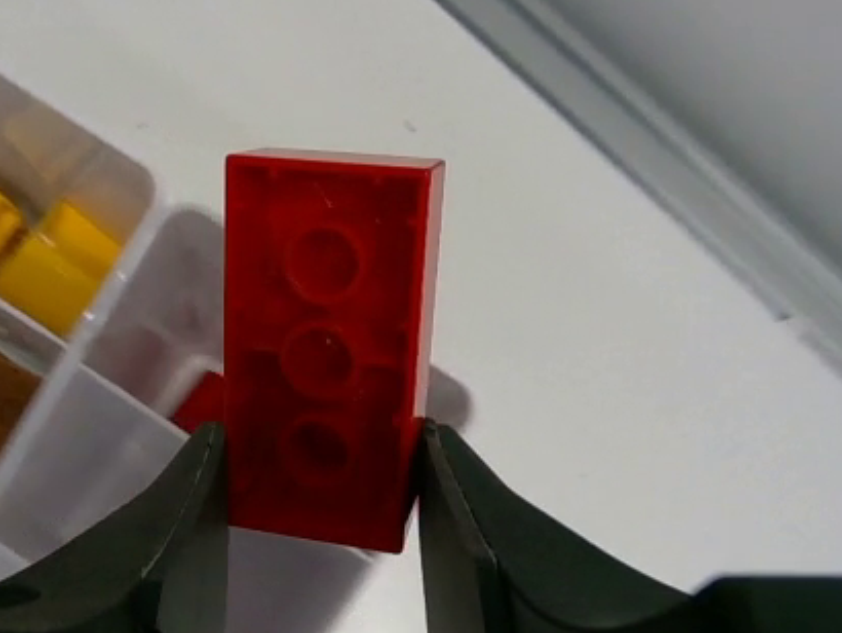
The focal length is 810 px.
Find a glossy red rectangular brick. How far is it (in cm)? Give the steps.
Position in the image: (323, 346)
Endpoints: (315, 540), (335, 154)
Size in pixels = √((335 - 315)² + (540 - 154)²) = 387 px
Physical size ≈ 6.2 cm
Depth = focal length · physical size / size in pixels = 810 · 6.2 / 387 = 13.0 cm
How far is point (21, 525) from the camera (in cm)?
23.1
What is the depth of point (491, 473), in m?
0.117
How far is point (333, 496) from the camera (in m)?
0.132
